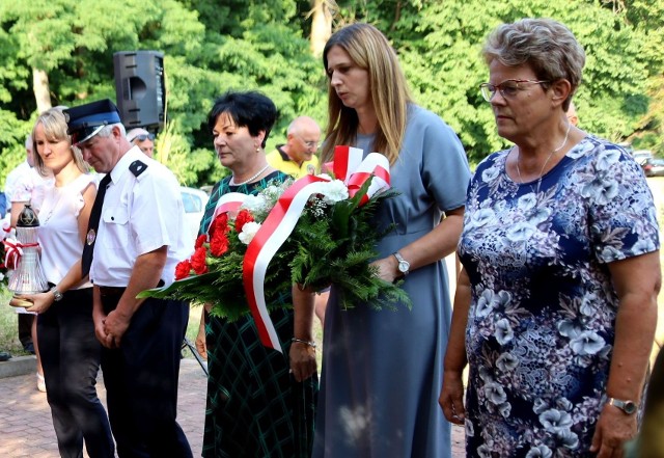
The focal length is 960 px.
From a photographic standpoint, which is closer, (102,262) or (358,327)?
(358,327)

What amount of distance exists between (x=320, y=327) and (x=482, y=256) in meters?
7.97

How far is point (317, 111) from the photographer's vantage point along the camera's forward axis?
29422mm

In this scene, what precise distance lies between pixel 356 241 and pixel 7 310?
33.3ft

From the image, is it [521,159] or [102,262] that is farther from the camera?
[102,262]

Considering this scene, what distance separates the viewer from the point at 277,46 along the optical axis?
30203 millimetres

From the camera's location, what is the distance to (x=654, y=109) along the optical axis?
37.6 m

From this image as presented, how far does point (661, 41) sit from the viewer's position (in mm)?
38406

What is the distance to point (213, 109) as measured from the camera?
15.0 ft

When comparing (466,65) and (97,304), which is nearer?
(97,304)

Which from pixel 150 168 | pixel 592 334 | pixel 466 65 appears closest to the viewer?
pixel 592 334

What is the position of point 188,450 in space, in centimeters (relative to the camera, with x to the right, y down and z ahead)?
(-72, 111, 486)

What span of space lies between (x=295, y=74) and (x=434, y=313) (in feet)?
87.1

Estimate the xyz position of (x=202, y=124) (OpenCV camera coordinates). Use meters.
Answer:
(-3.85, -3.12, 28.70)

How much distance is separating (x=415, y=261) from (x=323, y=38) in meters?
29.7

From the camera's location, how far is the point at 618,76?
36.3 meters

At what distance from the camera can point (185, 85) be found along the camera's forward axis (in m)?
27.1

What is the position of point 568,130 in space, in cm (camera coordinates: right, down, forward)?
(72, -30, 292)

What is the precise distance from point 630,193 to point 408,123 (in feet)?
3.70

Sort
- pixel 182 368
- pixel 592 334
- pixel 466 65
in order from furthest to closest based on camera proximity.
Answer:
pixel 466 65 → pixel 182 368 → pixel 592 334

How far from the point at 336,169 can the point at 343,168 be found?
0.12 ft

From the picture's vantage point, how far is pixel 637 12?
1596 inches

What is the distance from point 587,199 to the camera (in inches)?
108
